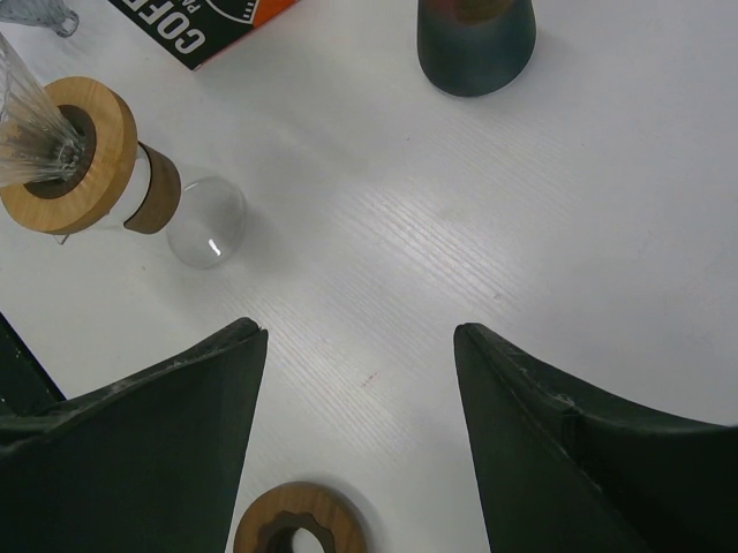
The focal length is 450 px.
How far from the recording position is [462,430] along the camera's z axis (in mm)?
317

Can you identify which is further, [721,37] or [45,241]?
[45,241]

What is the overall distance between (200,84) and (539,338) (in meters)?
0.381

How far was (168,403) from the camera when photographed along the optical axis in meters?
0.080

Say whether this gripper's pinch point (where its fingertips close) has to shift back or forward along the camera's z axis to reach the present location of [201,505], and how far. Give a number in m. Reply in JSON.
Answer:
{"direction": "back", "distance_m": 0.055}

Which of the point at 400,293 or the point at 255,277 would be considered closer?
the point at 400,293

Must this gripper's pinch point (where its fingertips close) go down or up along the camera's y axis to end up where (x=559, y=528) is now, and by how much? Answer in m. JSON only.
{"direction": "down", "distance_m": 0.023}

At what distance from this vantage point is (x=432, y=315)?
0.336 metres

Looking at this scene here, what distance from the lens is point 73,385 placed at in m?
0.423

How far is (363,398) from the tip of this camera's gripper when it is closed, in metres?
0.206

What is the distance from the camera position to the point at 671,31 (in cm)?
31.8

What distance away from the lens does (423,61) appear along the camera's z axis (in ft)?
1.172

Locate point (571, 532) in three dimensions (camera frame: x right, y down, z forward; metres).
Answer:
(0.033, 0.041, 0.071)

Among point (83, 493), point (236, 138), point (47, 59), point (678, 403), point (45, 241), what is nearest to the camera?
point (83, 493)

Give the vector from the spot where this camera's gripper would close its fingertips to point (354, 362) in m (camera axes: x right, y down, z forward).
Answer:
(-0.006, 0.050, 0.198)

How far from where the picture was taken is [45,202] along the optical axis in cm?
26.9

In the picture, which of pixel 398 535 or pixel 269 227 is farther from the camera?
pixel 269 227

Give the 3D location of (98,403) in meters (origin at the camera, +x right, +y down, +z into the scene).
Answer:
(-0.045, 0.022, 0.076)

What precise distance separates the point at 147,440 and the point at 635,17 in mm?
405

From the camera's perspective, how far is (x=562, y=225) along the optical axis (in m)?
0.319

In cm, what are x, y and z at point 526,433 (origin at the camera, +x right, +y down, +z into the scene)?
(3.1, 3.1, 8.6)

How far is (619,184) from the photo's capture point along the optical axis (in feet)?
1.025

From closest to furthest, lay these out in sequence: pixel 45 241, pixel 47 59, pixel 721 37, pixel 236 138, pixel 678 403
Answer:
pixel 678 403
pixel 721 37
pixel 236 138
pixel 45 241
pixel 47 59

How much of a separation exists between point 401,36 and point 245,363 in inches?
13.57

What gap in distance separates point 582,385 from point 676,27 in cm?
34.8

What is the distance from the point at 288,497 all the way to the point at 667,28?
0.430m

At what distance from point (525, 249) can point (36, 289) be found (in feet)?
1.540
